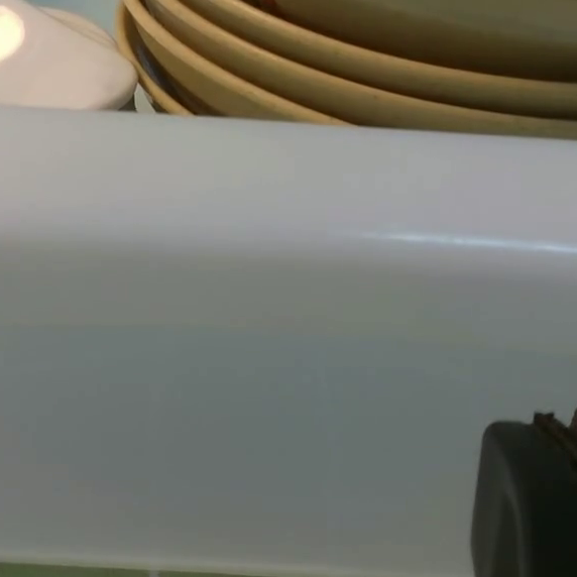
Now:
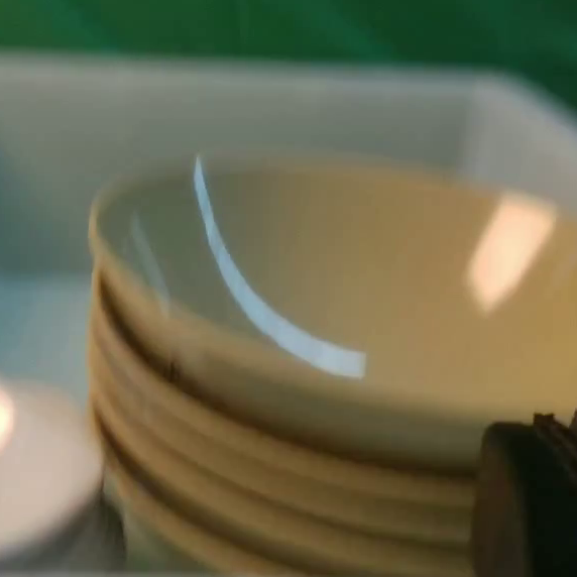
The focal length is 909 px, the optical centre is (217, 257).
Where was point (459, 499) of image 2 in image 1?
[542, 102]
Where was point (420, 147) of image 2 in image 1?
out of view
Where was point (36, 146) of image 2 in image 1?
out of view
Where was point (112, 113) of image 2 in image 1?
out of view
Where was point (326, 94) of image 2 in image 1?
out of view
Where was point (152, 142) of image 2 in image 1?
out of view
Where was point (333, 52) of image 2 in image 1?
out of view
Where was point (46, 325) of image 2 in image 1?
out of view
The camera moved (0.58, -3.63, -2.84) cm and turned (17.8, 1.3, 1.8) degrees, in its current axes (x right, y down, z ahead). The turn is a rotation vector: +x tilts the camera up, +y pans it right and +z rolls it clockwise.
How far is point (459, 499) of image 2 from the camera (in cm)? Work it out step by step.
Same point in image 1: (542, 102)
Lens distortion: small
Without the rotation = (542, 102) rotated by (-17.8, -1.3, -1.8) degrees = (516, 377)
Disparity in y = 377 - 499 = -122 px
Pixels from centre = 377 - 257 = 120 px
Depth = (focal length * move down - pixels from centre * move ahead) / disparity = (909 * (-3.63) - 120 * (-2.84)) / (-122) = (-3299.67 - (-340.8)) / (-122) = -2958.87 / (-122) = 24.3 cm
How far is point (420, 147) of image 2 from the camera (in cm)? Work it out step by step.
Same point in image 1: out of view, so can't triangulate
Estimated depth ~ 60.4 cm
